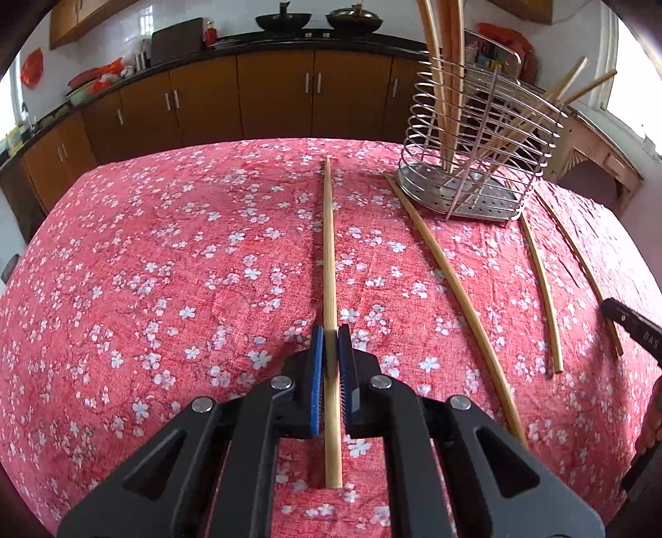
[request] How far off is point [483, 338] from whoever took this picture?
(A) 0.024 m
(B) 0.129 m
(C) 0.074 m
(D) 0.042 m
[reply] B
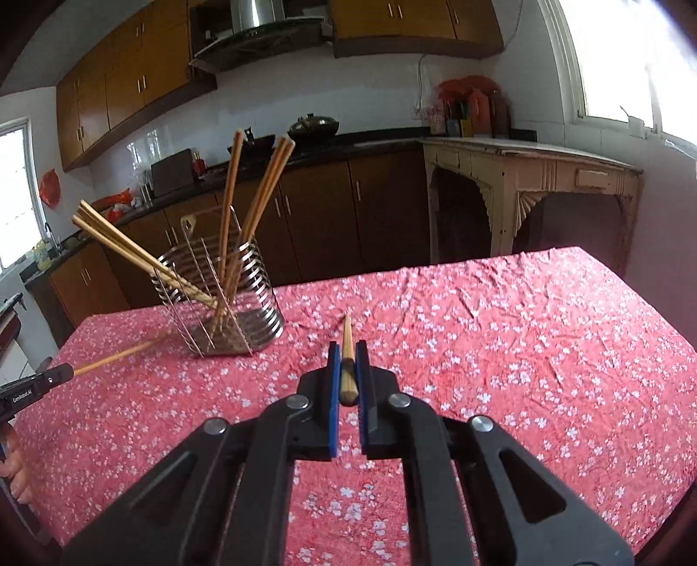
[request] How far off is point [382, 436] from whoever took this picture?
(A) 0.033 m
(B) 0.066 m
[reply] B
